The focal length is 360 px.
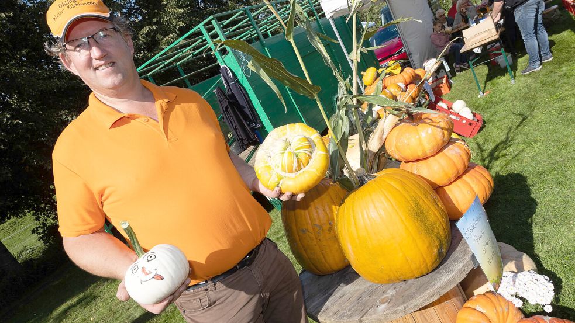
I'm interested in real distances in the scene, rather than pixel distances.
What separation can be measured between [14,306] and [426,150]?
9.96 m

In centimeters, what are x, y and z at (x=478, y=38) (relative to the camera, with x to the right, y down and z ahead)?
(291, -187, 547)

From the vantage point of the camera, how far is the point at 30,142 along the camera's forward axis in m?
9.61

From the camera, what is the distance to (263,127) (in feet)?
19.4

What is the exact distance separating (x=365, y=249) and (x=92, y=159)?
1.14 meters

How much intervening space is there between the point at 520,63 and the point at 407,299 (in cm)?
646

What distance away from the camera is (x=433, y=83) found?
6.75 metres

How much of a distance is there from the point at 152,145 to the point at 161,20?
716 inches

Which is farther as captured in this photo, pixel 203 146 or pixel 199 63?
pixel 199 63

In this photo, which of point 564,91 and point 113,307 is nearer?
point 564,91

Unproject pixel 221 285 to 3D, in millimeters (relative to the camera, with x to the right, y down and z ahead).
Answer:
(-270, 507, 1465)

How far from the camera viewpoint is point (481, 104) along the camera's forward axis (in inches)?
208

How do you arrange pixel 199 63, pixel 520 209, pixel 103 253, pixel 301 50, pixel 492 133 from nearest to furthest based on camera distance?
pixel 103 253
pixel 520 209
pixel 492 133
pixel 301 50
pixel 199 63

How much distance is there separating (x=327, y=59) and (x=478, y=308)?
4.61ft

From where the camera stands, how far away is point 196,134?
1.52 metres

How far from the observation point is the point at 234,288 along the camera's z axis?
1485 millimetres

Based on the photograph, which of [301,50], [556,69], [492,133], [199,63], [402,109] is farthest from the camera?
[199,63]

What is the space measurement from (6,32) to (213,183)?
1235 centimetres

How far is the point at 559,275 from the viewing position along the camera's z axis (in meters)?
2.07

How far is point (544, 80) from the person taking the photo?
489cm

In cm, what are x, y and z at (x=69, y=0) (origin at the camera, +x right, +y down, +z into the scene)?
(-85, -63, 140)

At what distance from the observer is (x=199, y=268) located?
141cm

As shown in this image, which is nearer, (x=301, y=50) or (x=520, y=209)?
(x=520, y=209)
